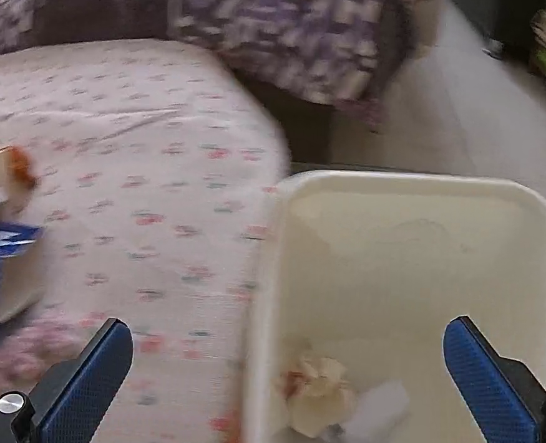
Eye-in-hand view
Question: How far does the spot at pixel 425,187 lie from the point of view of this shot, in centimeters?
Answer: The spot at pixel 425,187 sits about 27.1 centimeters away.

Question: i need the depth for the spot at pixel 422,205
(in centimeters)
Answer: I'd estimate 28.2 centimeters.

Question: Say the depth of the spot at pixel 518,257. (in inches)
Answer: It's 11.0 inches away.

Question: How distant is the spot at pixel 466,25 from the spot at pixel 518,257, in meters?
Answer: It comes to 1.252 meters.

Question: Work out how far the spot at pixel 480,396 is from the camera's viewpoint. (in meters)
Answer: 0.079 meters.

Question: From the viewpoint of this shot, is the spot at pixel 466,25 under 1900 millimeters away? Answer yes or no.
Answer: yes

